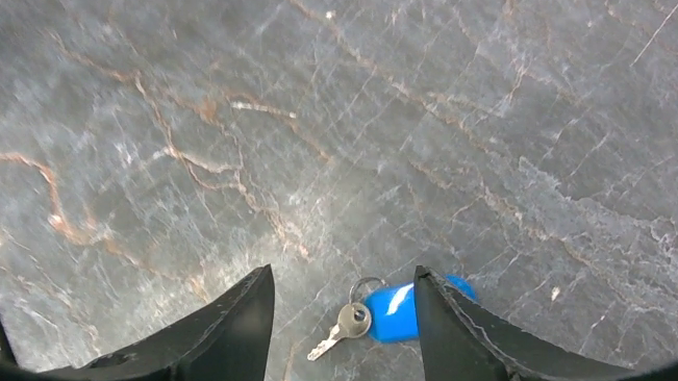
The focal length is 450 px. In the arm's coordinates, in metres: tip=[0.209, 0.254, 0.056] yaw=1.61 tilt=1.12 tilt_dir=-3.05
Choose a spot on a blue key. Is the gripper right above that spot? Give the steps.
Blue key: pixel (391, 301)
Where the gripper would land: (356, 289)
Offset right in the picture ≈ 0.015 m
Offset up in the picture ≈ -0.007 m
Picture right, in the arm's axes = (cos(yaw), sin(yaw)) = (cos(1.61), sin(1.61)) = (-0.039, 0.999)
Picture up, in the arm's axes = (-sin(yaw), cos(yaw)) = (-0.999, -0.039)
Move = offset right × picture right + offset up × picture up = 0.015 × (-0.039, 0.999) + (-0.007) × (-0.999, -0.039) = (0.006, 0.015) m
Goal = tip + move = (0.209, 0.254) + (0.006, 0.015) = (0.215, 0.269) m
Distance to move = √(0.006² + 0.015²) = 0.016 m
Lined up (within 0.02 m)? 0.016 < 0.02, so yes
